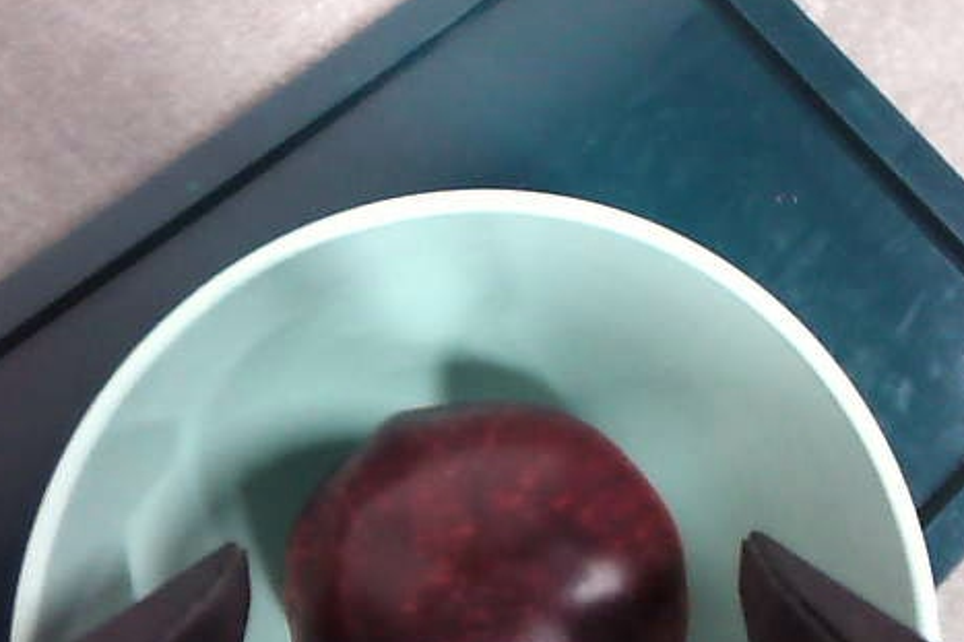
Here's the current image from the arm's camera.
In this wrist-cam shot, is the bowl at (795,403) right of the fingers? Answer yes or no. Yes.
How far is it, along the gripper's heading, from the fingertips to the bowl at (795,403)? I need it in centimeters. 2.5 centimeters.
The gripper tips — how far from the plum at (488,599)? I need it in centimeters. 0.6 centimeters.
